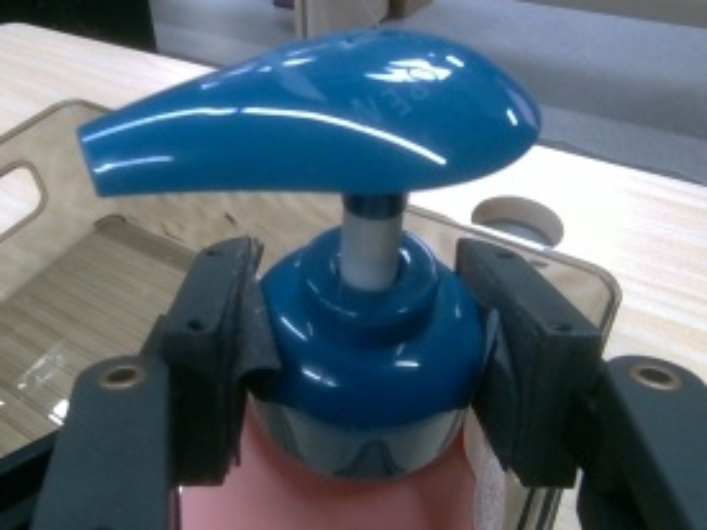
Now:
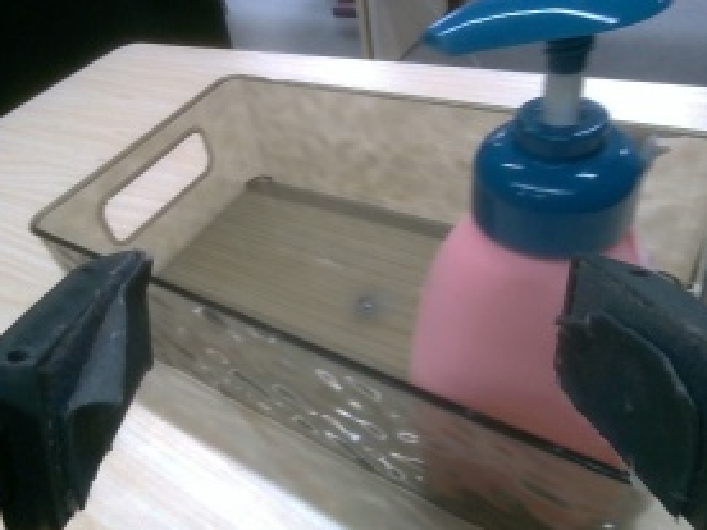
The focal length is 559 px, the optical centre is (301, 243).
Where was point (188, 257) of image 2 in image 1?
[3, 315]
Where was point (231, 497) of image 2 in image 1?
out of view
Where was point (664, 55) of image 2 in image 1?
[585, 86]
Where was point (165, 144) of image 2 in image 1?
out of view
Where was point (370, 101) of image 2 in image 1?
hidden
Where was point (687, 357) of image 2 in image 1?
on the gripper
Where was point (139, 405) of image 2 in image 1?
out of view
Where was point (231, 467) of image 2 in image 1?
out of view
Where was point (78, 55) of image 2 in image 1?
out of view
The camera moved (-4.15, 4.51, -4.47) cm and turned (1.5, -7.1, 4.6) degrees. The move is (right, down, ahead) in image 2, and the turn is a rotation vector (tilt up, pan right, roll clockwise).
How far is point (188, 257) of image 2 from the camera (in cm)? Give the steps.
Match in image 1: (3, 315)
Lens distortion: small
Corrected for the turn = (3, 315) rotated by (-1.5, 7.1, -4.6) degrees = (93, 345)
Parallax in x = 93 - 188 = -95 px
Pixels from centre = 93 - 301 = -208 px
Depth = (focal length * move right - pixels from centre * move ahead) / parallax = (559 * (-4.15) - (-208) * (-4.47)) / (-95) = (-2319.85 - 929.76) / (-95) = -3249.61 / (-95) = 34.2 cm
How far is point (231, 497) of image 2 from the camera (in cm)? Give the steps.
Match in image 1: out of view, so can't triangulate
Depth by eye ~ 22.2 cm
